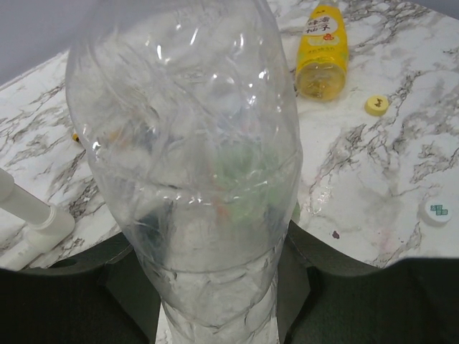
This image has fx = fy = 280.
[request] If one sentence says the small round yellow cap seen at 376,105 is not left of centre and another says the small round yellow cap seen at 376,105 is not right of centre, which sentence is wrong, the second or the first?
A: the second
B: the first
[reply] A: the second
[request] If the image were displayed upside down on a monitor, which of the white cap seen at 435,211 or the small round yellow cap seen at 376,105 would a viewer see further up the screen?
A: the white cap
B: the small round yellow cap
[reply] A: the white cap
